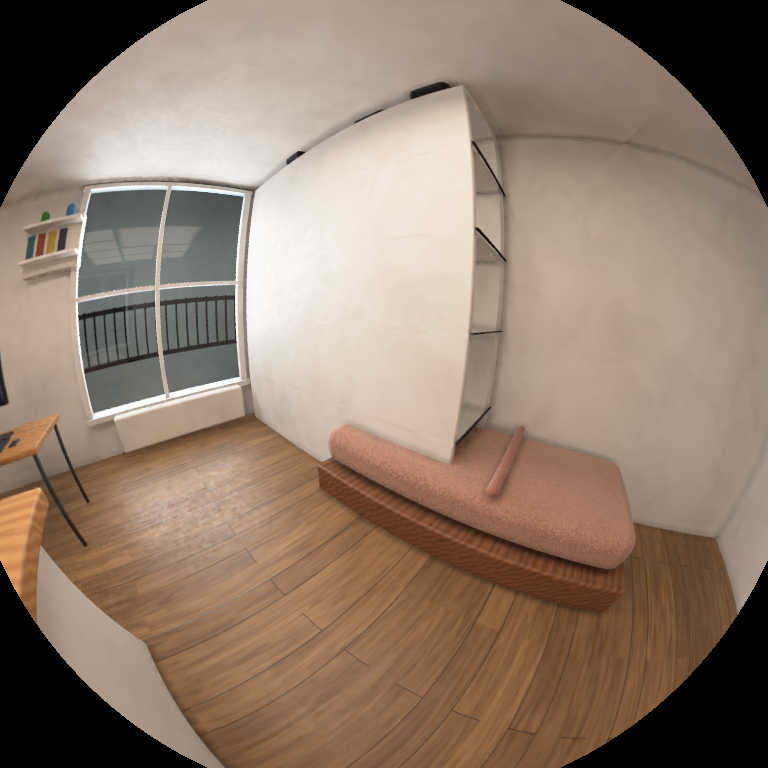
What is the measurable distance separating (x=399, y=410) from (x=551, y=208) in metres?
1.65

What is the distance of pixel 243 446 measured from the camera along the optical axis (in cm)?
210.7

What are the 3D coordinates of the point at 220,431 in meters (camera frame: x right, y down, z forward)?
(-1.754, 0.510, 2.313)

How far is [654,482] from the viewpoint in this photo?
955mm

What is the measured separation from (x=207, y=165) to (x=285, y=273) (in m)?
1.48

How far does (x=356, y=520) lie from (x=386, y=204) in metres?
1.85

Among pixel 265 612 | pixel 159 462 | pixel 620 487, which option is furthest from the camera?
pixel 159 462

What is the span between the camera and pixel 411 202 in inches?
41.73

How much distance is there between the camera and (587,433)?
4.252 ft

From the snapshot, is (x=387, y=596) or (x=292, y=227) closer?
(x=387, y=596)

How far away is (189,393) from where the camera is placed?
2.09 meters

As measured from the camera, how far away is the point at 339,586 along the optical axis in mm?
956

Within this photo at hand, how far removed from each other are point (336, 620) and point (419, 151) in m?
2.31

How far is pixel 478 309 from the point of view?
151.1 cm

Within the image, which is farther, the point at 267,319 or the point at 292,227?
the point at 267,319

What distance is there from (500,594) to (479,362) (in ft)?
4.56

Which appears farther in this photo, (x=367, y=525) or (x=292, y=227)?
(x=292, y=227)

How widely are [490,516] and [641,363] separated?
1.32 metres

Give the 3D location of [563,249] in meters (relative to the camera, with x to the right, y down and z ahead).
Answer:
(1.128, -0.845, 1.164)

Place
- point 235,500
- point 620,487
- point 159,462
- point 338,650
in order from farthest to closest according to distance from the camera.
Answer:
point 159,462 > point 235,500 > point 620,487 > point 338,650

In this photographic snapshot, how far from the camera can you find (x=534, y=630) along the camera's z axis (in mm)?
619

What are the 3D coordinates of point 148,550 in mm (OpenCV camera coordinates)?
(-1392, 984, 799)

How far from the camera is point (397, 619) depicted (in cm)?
79.1
